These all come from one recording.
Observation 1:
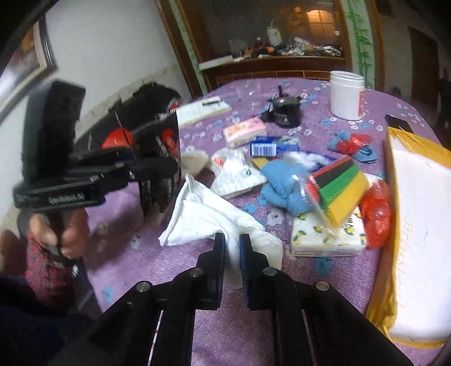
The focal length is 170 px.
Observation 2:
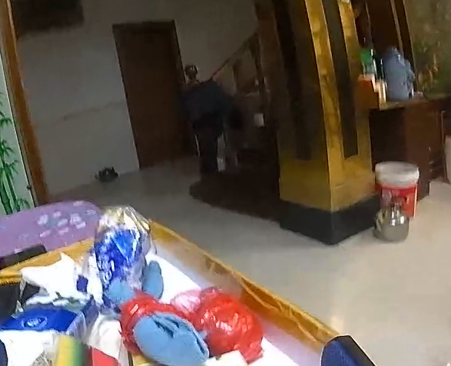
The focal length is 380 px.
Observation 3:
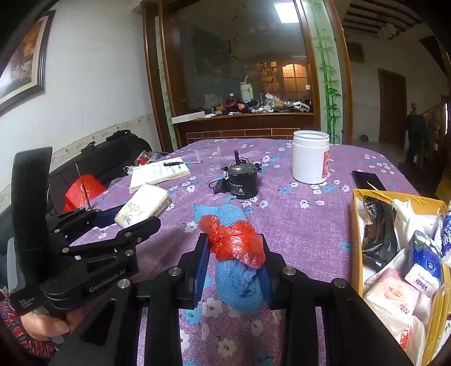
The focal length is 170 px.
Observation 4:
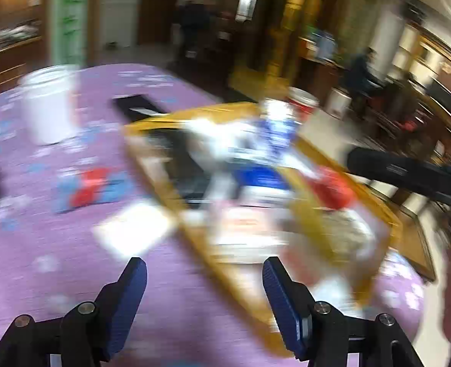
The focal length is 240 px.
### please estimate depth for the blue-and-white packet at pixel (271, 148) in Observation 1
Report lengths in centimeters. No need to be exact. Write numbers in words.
Twenty-four centimetres

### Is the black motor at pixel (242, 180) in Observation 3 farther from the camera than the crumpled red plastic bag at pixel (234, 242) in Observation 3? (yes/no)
Yes

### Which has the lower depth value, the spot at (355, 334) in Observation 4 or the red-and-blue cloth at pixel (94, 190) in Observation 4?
The spot at (355, 334) in Observation 4

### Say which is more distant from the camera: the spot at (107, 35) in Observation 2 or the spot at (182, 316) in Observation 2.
The spot at (107, 35) in Observation 2

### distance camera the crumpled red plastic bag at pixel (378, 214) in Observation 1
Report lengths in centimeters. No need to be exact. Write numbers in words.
Eleven centimetres

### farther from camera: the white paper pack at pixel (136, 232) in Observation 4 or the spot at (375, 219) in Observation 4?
The spot at (375, 219) in Observation 4

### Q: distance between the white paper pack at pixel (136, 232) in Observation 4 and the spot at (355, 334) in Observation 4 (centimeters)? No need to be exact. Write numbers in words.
Nineteen centimetres

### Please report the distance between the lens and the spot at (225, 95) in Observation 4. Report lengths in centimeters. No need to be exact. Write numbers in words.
Two hundred thirty-three centimetres

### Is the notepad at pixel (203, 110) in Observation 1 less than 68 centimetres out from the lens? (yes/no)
Yes

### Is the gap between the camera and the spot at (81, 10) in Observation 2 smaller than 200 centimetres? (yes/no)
No

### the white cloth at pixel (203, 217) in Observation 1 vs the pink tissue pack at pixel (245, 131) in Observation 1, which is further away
The pink tissue pack

